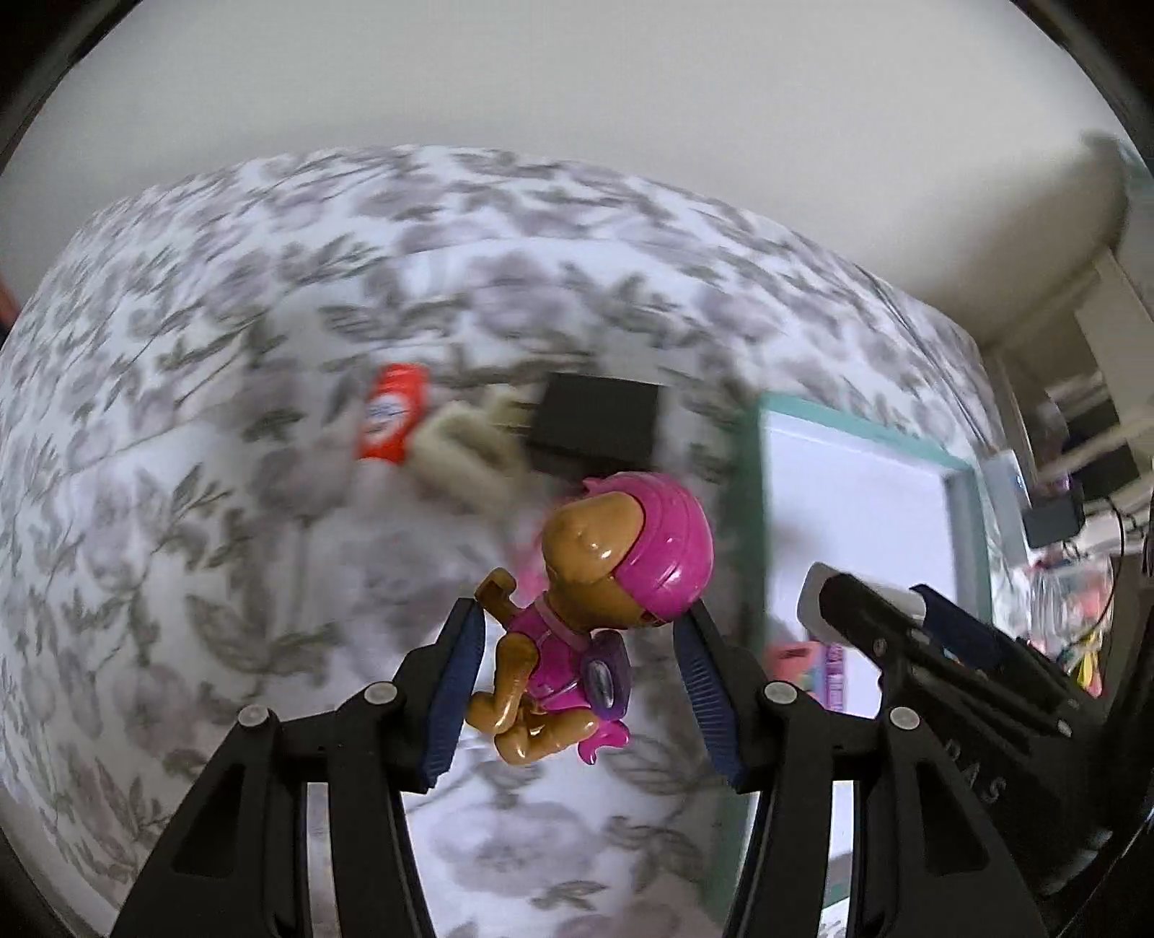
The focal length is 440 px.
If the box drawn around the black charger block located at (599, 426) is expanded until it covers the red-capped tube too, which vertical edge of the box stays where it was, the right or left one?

right

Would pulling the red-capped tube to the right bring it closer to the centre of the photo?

yes

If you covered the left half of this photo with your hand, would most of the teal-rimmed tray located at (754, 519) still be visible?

yes

